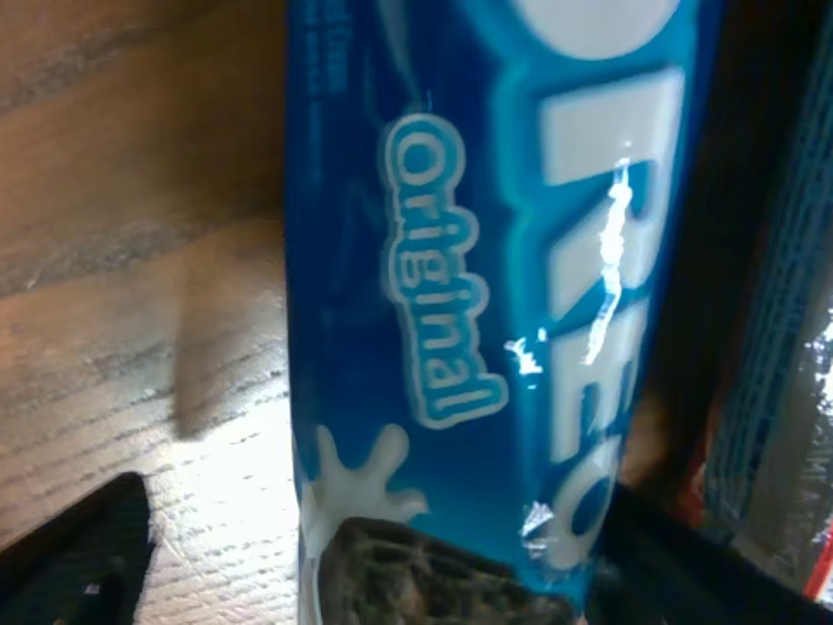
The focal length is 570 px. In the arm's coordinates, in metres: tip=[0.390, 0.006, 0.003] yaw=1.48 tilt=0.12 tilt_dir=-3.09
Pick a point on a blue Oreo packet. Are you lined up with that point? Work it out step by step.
Blue Oreo packet: pixel (488, 115)
Spot straight below the gripper: (349, 516)
Gap right in the image: about 0.014 m
Gap up in the image: about 0.064 m
Image right, in the arm's axes = (cos(yaw), sin(yaw)) = (cos(1.48), sin(1.48)) = (0.091, 0.996)
Image up, in the arm's axes = (-sin(yaw), cos(yaw)) = (-0.996, 0.091)
Move = gap right * image right + gap up * image up = 0.014 * (0.091, 0.996) + 0.064 * (-0.996, 0.091) = (-0.062, 0.020) m
Target = tip + move = (0.390, 0.006) + (-0.062, 0.020) = (0.328, 0.026) m
Length of the move = sqrt((-0.062)^2 + 0.020^2) = 0.065 m
Lined up (within 0.02 m)? 0.065 >= 0.02, so no
